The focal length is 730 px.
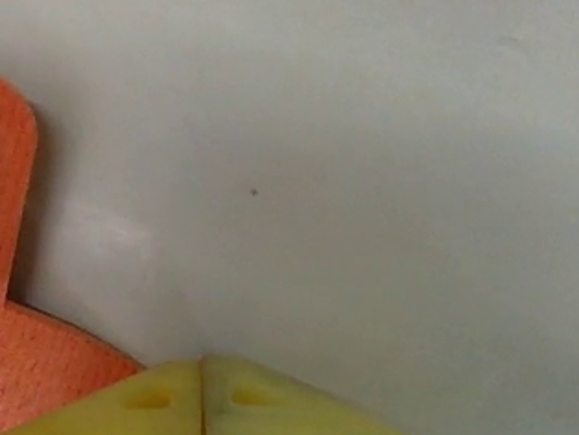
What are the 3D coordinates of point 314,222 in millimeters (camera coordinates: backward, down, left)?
(-88, 0, -3)

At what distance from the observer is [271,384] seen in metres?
0.09

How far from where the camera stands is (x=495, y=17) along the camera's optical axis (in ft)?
0.25

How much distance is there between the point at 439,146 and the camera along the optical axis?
0.08 metres

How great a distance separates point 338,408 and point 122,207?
0.114ft

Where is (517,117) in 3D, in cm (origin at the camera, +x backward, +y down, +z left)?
(-8.1, -1.1, -2.4)

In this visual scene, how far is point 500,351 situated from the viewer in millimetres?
91

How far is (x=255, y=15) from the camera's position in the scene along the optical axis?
0.08 meters

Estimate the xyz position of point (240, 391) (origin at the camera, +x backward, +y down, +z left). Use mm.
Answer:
(-85, 20, 6)

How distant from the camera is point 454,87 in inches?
3.17

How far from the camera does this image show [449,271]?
0.288 feet

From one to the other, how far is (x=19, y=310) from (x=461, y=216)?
0.06 metres

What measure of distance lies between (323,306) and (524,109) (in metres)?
0.03

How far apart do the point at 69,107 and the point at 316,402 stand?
1.77 inches

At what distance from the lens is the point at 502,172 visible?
0.273 ft

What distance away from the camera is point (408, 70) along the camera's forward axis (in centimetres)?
8.0

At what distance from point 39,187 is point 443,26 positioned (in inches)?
2.07

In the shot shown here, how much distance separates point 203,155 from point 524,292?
0.04m
